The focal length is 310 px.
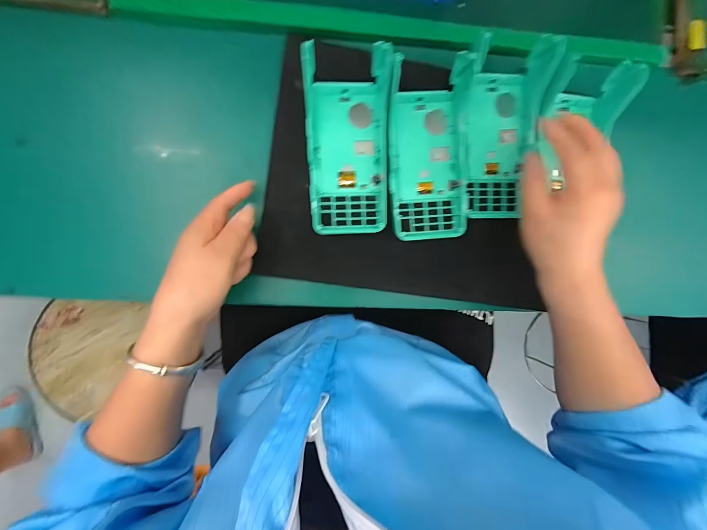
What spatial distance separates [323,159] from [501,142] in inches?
7.71

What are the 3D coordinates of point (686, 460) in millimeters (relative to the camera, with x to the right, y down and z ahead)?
(246, 145, 229)

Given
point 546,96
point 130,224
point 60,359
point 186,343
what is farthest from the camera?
point 130,224

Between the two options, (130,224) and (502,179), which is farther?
(130,224)

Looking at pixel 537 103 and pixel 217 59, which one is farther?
pixel 217 59

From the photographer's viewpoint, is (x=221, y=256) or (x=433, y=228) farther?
(x=433, y=228)

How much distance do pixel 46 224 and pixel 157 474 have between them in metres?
0.860

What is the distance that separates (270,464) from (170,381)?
156 mm

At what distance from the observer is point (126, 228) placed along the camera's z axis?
98.6 cm

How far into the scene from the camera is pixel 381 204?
1.060 ft

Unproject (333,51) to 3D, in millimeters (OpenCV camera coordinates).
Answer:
(-26, -283, 412)

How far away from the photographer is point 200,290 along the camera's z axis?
261mm

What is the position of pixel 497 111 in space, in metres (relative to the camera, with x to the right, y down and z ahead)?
(0.159, -0.169, 0.342)

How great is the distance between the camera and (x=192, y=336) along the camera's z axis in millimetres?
266

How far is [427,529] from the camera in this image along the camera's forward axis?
0.176 meters

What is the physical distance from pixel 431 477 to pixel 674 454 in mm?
196

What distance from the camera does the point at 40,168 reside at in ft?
2.414

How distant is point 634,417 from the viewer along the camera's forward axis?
0.265 metres

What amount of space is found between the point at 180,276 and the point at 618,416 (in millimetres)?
394

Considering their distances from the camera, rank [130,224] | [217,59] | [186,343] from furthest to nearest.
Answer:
[130,224]
[217,59]
[186,343]

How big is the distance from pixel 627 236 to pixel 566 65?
25.32 inches

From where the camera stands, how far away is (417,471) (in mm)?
206

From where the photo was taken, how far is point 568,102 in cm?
34.5
